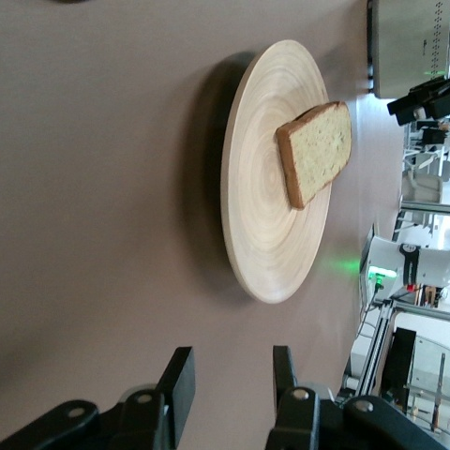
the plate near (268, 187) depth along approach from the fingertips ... 0.279 m
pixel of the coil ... no coil in this image
